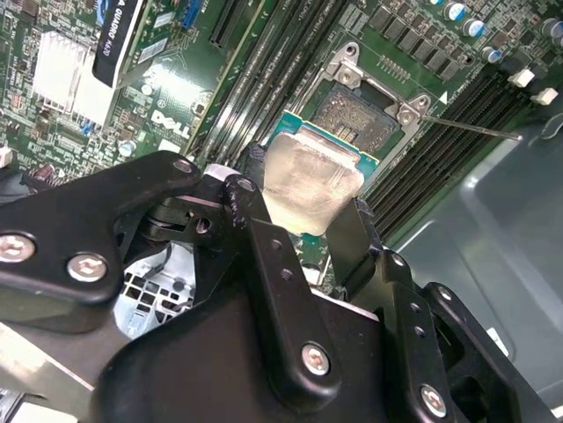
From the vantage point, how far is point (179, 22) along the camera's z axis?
177 millimetres

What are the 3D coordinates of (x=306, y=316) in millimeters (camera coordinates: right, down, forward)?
(5, 21, 70)

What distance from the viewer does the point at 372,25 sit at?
19.0cm

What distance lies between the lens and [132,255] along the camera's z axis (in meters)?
0.09

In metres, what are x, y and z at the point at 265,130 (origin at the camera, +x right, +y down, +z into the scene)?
(-0.009, -0.051, 0.226)

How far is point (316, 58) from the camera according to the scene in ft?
0.66

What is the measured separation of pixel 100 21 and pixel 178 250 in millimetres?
182

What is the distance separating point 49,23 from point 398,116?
210 millimetres

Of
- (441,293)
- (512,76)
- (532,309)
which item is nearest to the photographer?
(441,293)

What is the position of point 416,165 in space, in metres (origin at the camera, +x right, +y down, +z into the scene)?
(0.093, -0.030, 0.238)

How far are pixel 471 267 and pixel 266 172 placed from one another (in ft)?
0.48

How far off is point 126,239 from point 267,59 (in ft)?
0.49

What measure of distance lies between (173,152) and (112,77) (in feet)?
0.21

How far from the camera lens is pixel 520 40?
0.635ft

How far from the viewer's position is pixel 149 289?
31.3 centimetres

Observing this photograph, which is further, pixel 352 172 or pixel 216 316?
pixel 352 172

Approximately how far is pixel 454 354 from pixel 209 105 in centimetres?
15.8

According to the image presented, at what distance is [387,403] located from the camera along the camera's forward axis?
0.227 feet

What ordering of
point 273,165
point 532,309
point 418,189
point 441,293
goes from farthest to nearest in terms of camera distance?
point 418,189 > point 532,309 > point 273,165 > point 441,293

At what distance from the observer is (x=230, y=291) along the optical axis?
76mm

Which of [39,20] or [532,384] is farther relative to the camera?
[39,20]

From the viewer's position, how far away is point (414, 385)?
6.8cm

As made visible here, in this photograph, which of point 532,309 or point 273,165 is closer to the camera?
point 273,165
